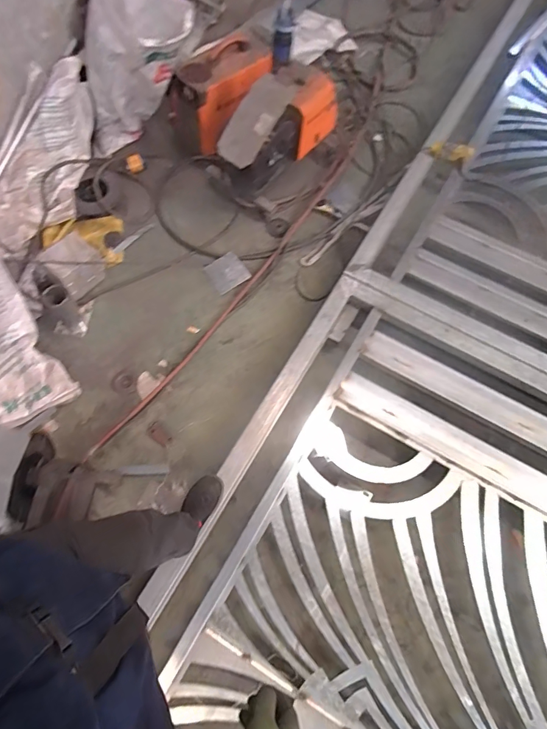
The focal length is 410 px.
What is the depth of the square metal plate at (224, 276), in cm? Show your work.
Edges: (211, 283), (243, 262)
Actual size ≈ 16.2 cm
Size in pixels = √((243 − 211)² + (283 − 262)²) = 38 px
Distance = focal length × actual size / size in pixels = 410 × 16.2 / 38 = 174.8 cm
